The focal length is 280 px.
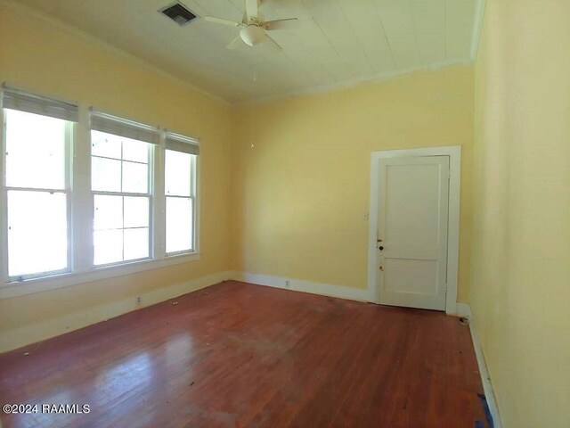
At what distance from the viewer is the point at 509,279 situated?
152 cm

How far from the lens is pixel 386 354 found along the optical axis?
2.60 meters

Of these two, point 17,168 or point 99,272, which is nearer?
point 17,168

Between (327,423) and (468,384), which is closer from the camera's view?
(327,423)

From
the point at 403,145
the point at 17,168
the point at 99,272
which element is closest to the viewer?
the point at 17,168

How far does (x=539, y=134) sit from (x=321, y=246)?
3402 mm

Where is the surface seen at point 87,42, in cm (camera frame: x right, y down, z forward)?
(-215, -187, 308)

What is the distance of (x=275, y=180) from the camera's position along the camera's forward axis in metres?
4.80

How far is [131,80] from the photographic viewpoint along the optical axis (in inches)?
139

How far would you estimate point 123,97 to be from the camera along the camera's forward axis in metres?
3.44

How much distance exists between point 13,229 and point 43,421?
1.79m

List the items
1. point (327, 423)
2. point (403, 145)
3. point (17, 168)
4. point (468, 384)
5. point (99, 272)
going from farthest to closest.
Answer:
point (403, 145) → point (99, 272) → point (17, 168) → point (468, 384) → point (327, 423)

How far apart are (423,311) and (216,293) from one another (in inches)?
116

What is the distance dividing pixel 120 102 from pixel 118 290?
2283mm

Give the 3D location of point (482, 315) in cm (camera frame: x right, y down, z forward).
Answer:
(176, 90, 251)

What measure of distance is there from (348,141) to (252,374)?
3279 millimetres

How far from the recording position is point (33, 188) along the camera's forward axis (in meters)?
2.75

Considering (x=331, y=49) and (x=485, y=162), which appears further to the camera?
(x=331, y=49)

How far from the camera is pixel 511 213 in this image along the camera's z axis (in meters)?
1.53

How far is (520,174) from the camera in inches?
54.8

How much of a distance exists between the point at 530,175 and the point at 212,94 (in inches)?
179

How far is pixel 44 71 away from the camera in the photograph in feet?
9.11

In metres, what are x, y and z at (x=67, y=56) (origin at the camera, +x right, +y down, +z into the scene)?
(-2.27, -1.64, 2.94)
